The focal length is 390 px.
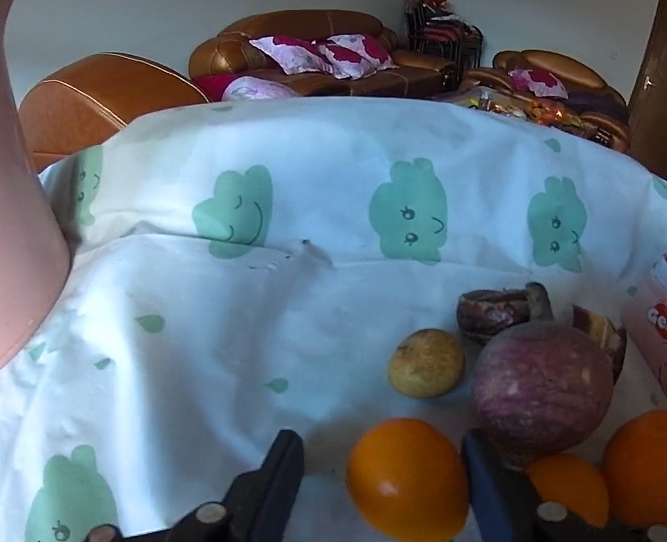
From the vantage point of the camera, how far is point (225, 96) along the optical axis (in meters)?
1.13

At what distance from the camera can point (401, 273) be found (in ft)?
0.63

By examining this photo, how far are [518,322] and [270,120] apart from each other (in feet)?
0.57

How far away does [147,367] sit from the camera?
0.13 metres

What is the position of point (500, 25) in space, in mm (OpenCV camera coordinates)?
(1650, -2781, 3266)

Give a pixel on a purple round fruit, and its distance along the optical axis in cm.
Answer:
(540, 390), 9.7 cm

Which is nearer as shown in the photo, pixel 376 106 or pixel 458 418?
pixel 458 418

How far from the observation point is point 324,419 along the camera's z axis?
0.13 meters

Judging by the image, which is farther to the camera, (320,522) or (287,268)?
(287,268)

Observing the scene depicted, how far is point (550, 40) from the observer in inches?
120.57

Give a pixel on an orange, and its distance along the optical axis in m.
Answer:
[406,480], 0.086 m

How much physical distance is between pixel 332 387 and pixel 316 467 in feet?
0.11

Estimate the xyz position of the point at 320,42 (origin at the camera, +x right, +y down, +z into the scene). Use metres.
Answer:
(-0.137, -1.654, 2.398)

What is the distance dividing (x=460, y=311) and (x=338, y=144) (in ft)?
0.38

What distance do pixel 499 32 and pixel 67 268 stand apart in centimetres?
449.7

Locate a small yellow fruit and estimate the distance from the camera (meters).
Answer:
[424, 362], 0.128 meters

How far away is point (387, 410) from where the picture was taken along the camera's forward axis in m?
0.13

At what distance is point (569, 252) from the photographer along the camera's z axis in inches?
7.99

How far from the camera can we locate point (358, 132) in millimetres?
210

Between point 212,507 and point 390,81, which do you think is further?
point 390,81
